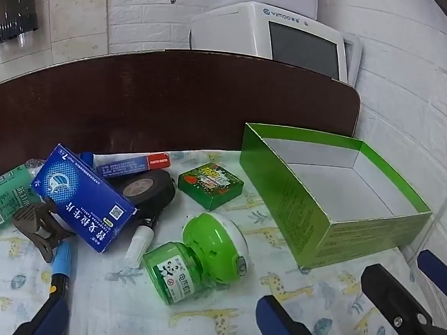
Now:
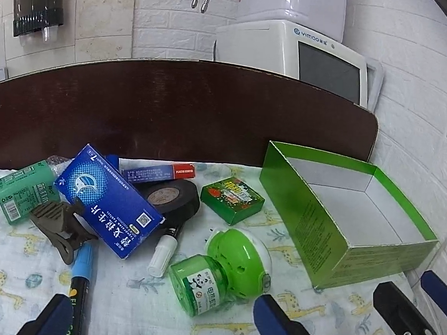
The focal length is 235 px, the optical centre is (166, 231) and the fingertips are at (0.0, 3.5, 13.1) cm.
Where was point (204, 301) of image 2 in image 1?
[177, 289]
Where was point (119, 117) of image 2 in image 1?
[92, 115]
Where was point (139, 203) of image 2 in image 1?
[110, 196]
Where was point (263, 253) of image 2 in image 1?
[236, 236]
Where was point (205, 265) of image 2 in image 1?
[175, 252]
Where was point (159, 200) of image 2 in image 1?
[135, 191]
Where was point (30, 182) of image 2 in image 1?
[10, 186]
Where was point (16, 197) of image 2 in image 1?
out of view
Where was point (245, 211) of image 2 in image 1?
[224, 195]
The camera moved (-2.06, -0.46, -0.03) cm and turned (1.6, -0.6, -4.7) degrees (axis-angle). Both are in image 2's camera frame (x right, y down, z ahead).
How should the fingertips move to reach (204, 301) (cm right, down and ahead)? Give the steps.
Match in image 1: (177, 289)
Lens distortion: small
Corrected for the turn = (177, 289) rotated by (-1.6, 0.6, 4.7) degrees = (174, 297)
Disparity in x = 174 - 204 = -30 px
Pixels from centre = 174 - 166 = 8 px
Depth = (focal length * move right - pixels from centre * move ahead) / disparity = (235 * (-2.06) - 8 * (-0.03)) / (-30) = (-484.1 - (-0.24)) / (-30) = -483.86 / (-30) = 16.1 cm
Right of the camera ≈ 2.7 cm
Down from the camera ≈ 5.0 cm
From the fingertips = (right, down, depth) - fingertips = (2.7, 5.0, 16.1) - (0.0, 3.5, 13.1) = (2.7, 1.5, 3.0) cm
Is that point where the fingertips would close? no
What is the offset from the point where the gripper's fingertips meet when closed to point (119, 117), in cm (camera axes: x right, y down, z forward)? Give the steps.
Match in image 1: (92, 115)
Lens distortion: too large to triangulate
Estimated depth ≈ 27.5 cm
Right of the camera ≈ -6.0 cm
Down from the camera ≈ -14.7 cm
From the fingertips = (right, down, depth) - fingertips = (-6.0, -14.7, 27.5) - (0.0, 3.5, 13.1) = (-6.0, -18.2, 14.4) cm
Is that point where the fingertips would close? no
